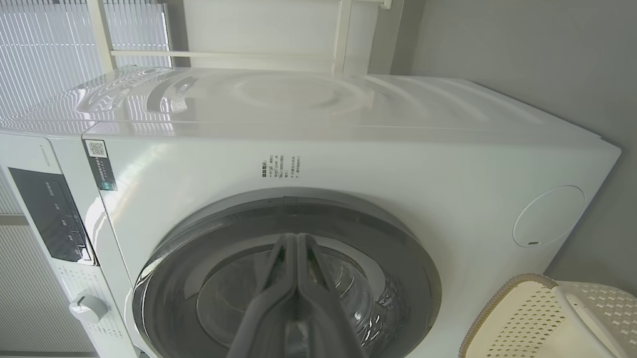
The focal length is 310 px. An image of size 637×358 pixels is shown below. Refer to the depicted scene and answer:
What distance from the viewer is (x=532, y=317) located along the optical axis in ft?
1.624

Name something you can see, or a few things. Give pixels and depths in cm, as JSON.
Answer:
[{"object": "door", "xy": [407, 280], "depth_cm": 42.4}]

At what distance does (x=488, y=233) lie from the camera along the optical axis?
1.528 feet

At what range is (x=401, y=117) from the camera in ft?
1.473

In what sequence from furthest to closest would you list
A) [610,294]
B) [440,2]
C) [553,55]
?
[440,2]
[553,55]
[610,294]

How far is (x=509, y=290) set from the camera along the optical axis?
1.497 ft

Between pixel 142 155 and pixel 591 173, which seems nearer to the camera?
pixel 142 155

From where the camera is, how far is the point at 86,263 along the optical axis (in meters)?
0.403

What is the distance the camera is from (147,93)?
45.4cm

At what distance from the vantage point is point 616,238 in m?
0.445

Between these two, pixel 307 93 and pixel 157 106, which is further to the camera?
pixel 307 93

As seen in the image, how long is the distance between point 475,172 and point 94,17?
3.653 ft

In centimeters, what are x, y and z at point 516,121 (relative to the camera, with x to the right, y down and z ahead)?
(29.5, -8.5, 48.4)

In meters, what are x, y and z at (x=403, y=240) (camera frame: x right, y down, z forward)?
(0.103, 0.077, 0.386)

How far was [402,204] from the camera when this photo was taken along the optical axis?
41.8cm

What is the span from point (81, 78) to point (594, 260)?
1.488 metres

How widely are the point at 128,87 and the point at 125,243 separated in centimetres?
26.3

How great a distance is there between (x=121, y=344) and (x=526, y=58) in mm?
923
